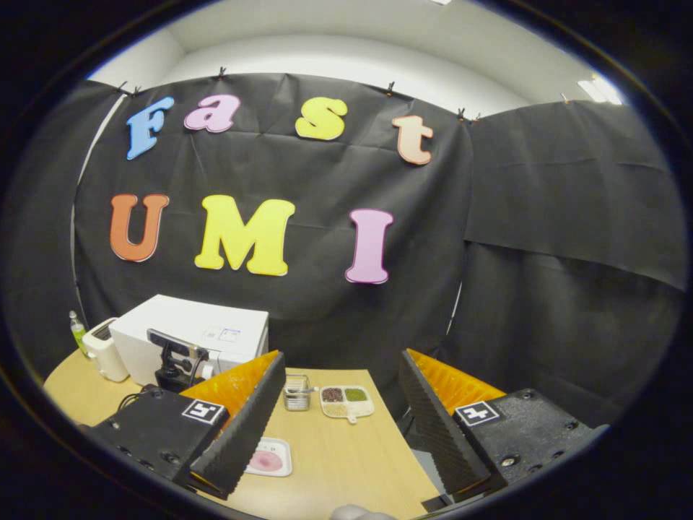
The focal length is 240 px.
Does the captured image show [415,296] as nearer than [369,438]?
No

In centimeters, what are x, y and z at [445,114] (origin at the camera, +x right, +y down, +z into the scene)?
(51.5, -85.1, 89.1)

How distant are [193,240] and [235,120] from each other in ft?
1.87

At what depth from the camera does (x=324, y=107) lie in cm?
78.2

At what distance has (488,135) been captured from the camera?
814mm

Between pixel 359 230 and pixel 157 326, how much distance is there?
29.49 inches

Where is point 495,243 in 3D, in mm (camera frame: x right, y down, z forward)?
(594, -80, 785)

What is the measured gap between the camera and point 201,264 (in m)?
0.72

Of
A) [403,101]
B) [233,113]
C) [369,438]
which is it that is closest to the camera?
[369,438]

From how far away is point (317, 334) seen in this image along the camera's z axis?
2.787 ft

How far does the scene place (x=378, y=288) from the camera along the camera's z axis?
88.2 cm

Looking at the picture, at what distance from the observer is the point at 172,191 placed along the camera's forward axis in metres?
0.63

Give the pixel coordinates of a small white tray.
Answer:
[268,458]

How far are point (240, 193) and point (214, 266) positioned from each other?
315 mm

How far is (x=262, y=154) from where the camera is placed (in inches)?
29.71

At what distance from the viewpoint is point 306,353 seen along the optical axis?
33.34 inches

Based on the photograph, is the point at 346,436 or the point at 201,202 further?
the point at 201,202

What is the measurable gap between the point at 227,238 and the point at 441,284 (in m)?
0.87
